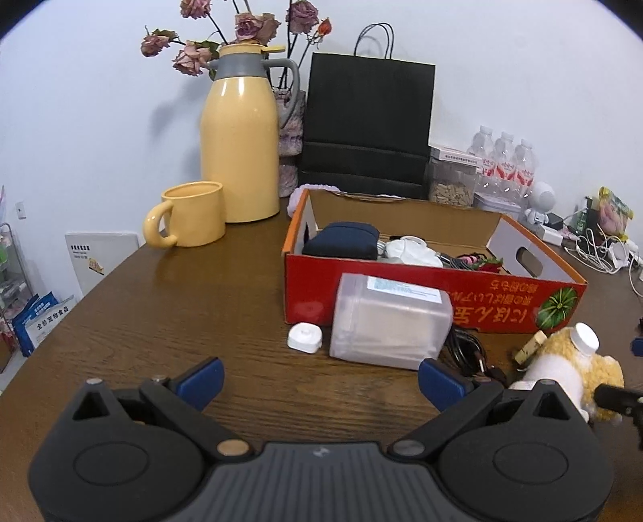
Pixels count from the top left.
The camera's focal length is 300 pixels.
Query: When you look at this picture and think about how far things are from the camera, which would you say is nearer, point <279, 333> or point <246, 116>?
Result: point <279, 333>
Query: Measure the straight-line distance from point <294, 235> to point <536, 89>.
Result: Approximately 76.7 cm.
Query: 100 cm: is point <206, 177> farther than that from the camera? True or false?
Result: False.
Query: Pick the nearer of point <536, 89> and point <504, 220>.
Result: Point <504, 220> is closest.
